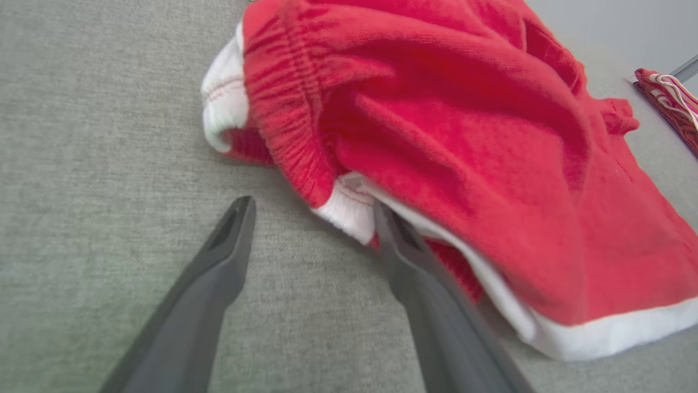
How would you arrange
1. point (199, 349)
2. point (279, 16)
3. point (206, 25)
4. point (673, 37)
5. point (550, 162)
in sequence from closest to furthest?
point (199, 349)
point (279, 16)
point (550, 162)
point (206, 25)
point (673, 37)

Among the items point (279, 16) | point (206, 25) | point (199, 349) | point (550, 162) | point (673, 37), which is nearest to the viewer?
point (199, 349)

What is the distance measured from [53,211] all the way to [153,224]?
2.8cm

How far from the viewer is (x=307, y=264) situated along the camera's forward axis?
11.1 cm

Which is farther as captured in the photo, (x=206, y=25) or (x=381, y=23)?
(x=206, y=25)

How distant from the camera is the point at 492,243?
0.095 metres

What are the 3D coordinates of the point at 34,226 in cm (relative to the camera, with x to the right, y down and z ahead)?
(-9.0, 0.9, 8.2)

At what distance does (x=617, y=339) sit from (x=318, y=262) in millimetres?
125

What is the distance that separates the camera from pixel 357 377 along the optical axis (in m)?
0.103

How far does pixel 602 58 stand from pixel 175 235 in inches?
20.29

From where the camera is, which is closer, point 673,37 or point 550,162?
point 550,162

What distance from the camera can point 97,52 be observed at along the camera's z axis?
0.115 m

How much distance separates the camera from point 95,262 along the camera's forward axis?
85 millimetres

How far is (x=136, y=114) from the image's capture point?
109 millimetres

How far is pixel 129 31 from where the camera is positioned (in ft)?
0.413

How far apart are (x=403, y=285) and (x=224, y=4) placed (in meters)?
0.167

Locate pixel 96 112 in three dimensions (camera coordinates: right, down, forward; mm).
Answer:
(-90, -30, 104)

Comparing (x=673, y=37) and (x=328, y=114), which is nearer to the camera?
(x=328, y=114)

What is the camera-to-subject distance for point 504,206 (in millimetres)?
98

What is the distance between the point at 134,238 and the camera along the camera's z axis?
92mm

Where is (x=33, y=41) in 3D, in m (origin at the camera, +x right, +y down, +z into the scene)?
(-0.122, -0.060, 0.107)

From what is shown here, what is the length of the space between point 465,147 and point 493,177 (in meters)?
0.013

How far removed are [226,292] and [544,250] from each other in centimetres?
9.4
